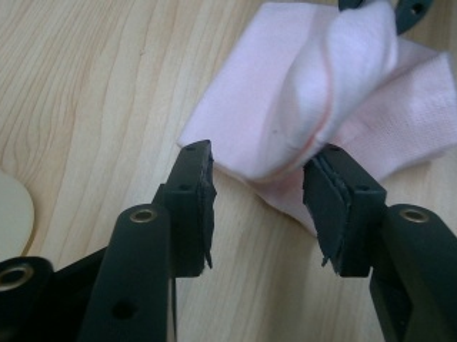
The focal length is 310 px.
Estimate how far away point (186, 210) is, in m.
0.08
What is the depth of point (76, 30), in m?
0.19
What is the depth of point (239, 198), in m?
0.13
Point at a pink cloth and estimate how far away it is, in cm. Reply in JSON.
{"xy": [324, 81], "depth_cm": 8.1}
